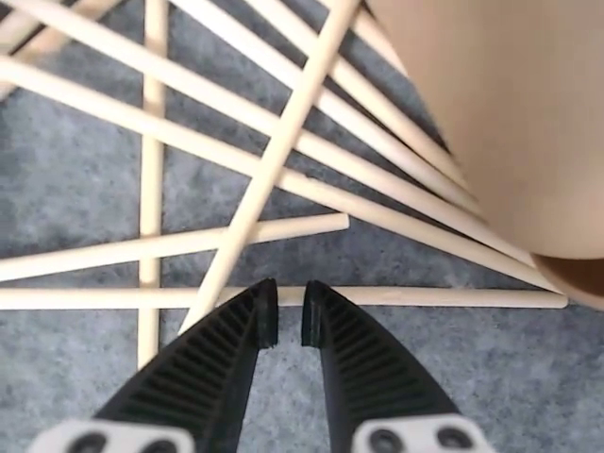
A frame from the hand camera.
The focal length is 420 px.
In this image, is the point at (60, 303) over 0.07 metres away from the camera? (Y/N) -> Y.
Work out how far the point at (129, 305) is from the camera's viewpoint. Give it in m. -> 0.120 metres.
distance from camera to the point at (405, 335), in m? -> 0.136 metres.
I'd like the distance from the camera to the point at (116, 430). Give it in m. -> 0.070 metres.
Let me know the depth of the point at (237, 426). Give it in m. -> 0.091 metres.
